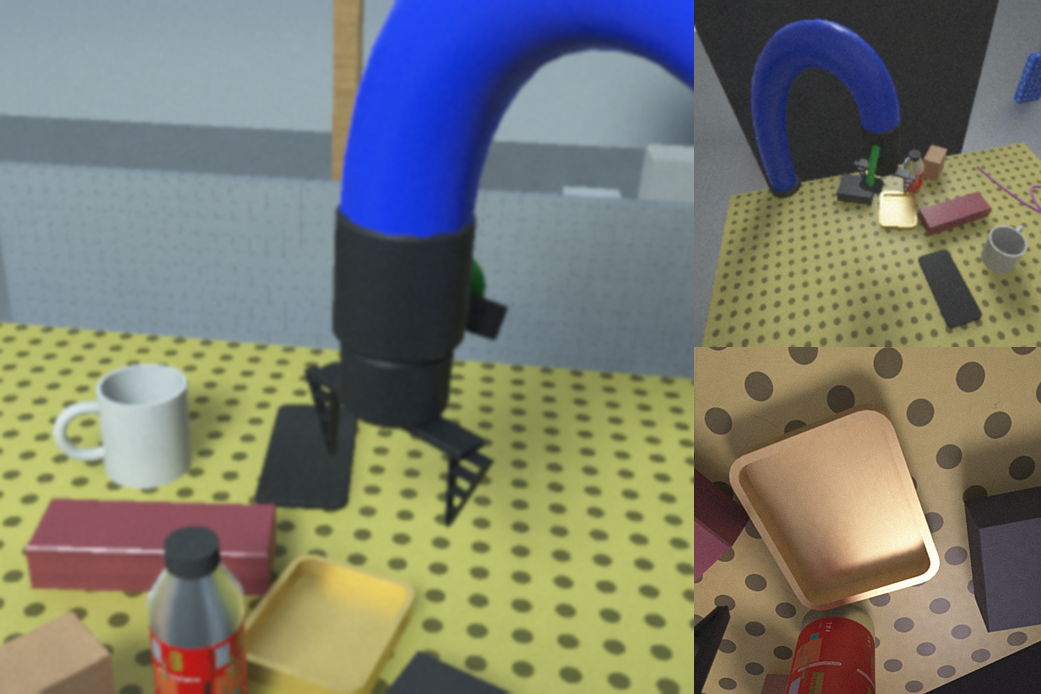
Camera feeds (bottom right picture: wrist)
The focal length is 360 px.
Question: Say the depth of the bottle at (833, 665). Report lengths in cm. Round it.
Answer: It's roughly 20 cm from the lens.

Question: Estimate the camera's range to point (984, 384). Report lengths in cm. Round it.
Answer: About 18 cm from the camera.

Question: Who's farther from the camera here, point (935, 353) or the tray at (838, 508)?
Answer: The tray at (838, 508), I'd say.

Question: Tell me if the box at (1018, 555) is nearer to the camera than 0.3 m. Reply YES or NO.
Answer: YES.

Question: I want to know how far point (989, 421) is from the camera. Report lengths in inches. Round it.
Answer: About 8 in.

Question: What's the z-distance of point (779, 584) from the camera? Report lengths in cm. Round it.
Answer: 24 cm or so.

